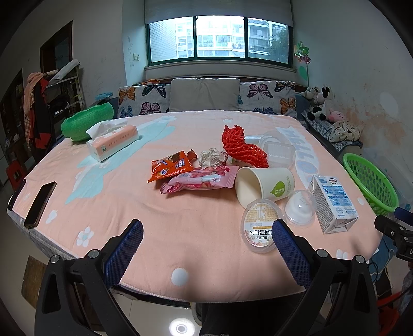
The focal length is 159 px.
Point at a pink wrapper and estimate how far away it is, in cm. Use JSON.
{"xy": [199, 179], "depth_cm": 23.8}
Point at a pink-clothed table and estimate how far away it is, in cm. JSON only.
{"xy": [129, 206], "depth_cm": 25.7}
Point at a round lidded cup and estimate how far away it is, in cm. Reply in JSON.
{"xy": [261, 227], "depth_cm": 19.0}
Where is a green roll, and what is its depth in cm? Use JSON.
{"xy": [85, 124], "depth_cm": 45.1}
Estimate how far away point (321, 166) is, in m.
0.341
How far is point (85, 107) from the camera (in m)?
1.447
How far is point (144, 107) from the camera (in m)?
1.208
